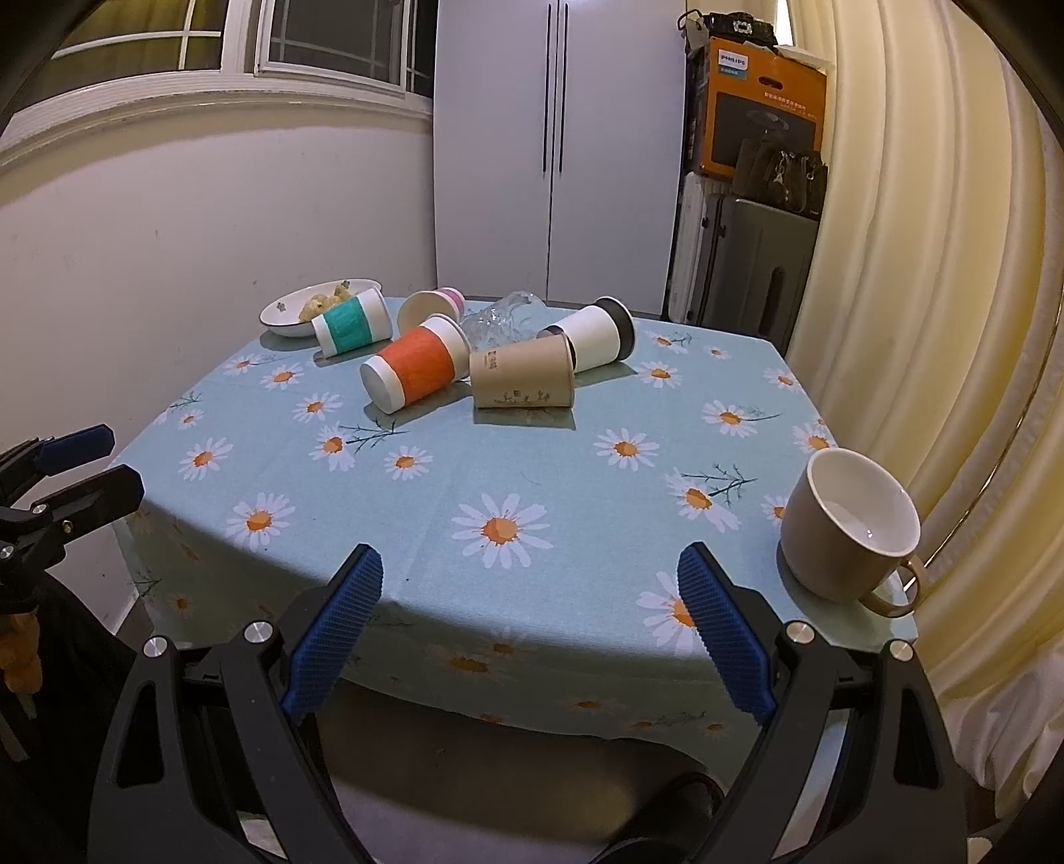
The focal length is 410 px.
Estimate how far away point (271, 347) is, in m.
0.505
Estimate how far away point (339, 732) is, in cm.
46.1
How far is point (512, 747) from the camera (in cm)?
47.3
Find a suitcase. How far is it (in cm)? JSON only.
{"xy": [755, 256], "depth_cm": 97.2}
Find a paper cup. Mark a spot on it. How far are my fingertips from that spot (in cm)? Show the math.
Where the fingertips would meet: pixel (530, 554), depth: about 12.9 cm
Paper cup: pixel (426, 358), depth: about 36.1 cm
Ahead = object depth - fingertip depth = 36.1 - 12.9 = 23.2 cm
Right of the fingertips: about -9.3 cm
Down from the fingertips: about -11.2 cm
Straight-line distance = sqrt(ahead^2 + right^2 + down^2) = sqrt(23.2^2 + (-9.3)^2 + (-11.2)^2) = 27.4 cm
